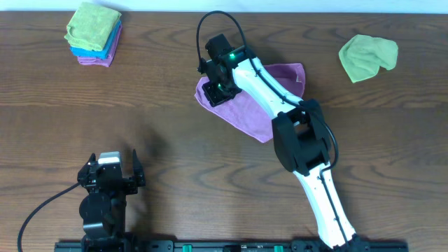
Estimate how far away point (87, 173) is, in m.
0.690
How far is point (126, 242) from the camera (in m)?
0.621
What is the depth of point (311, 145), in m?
0.601
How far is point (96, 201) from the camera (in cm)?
58.8
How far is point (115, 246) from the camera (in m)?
0.617
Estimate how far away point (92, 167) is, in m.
0.747
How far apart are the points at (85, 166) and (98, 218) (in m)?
0.177
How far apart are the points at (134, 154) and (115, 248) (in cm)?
22.3
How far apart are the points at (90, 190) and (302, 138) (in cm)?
46.4
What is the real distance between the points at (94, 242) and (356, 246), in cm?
53.6
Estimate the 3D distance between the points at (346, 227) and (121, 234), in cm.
46.4
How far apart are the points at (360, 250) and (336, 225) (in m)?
0.090
